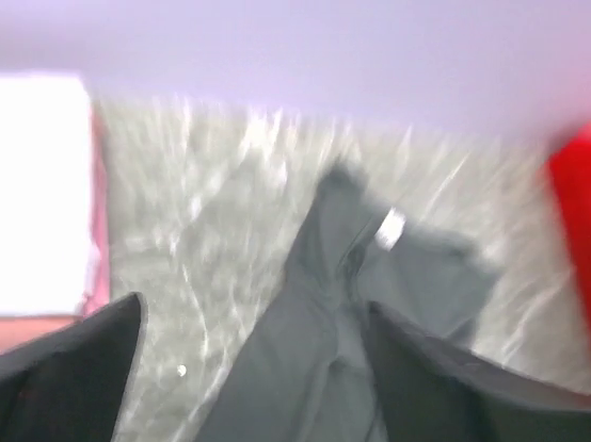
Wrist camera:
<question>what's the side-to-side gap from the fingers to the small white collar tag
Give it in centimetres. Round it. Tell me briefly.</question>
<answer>Should be 14 cm to the right.</answer>
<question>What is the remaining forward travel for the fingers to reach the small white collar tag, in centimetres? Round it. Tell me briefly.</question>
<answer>26 cm or so.</answer>
